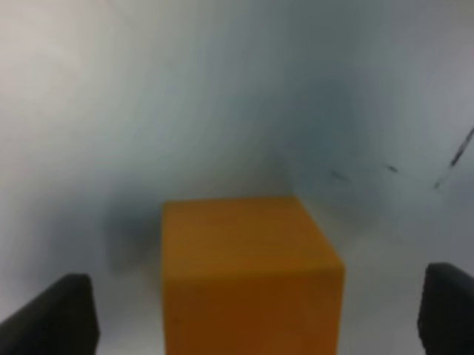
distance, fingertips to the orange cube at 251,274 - 2.9 cm
